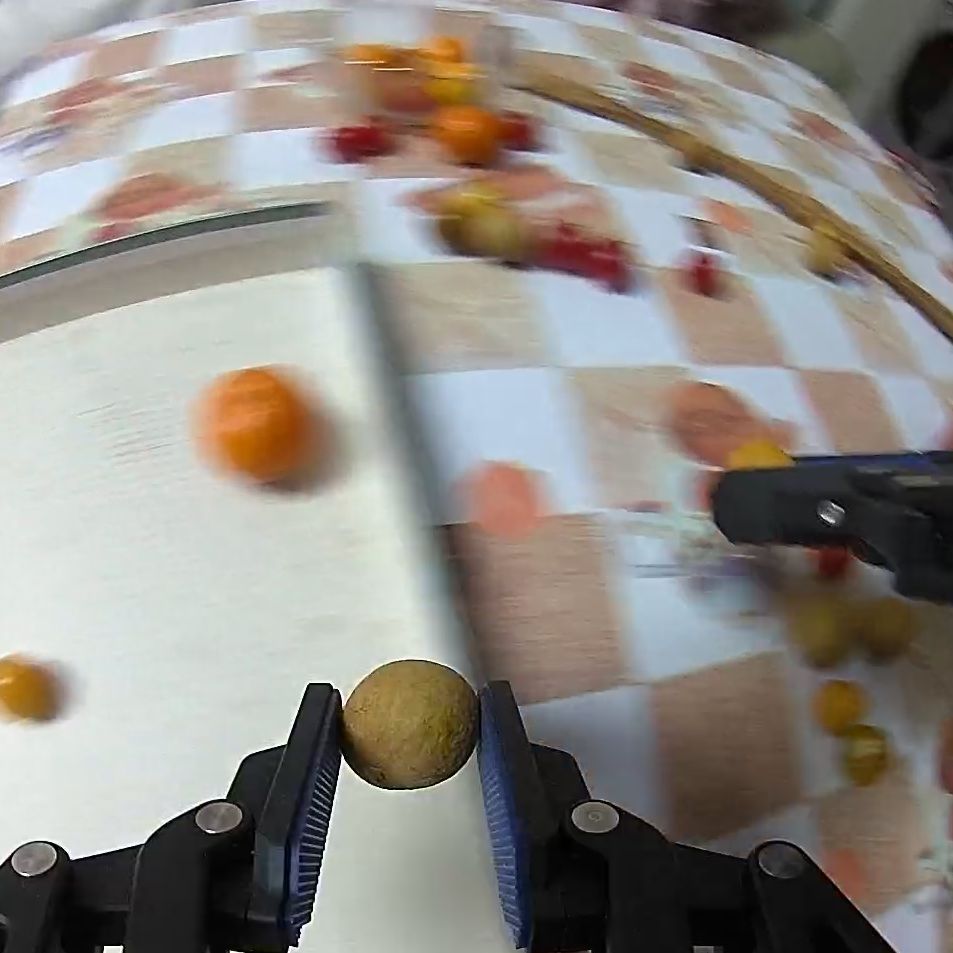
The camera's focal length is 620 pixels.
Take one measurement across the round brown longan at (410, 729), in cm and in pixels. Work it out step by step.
Physical span ~ 2.5 cm
Opposite edges: (410, 659), (410, 789)
Apparent span = 789 - 659 = 130 px
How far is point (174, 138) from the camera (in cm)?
28.8
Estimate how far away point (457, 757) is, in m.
0.108
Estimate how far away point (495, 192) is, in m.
0.281
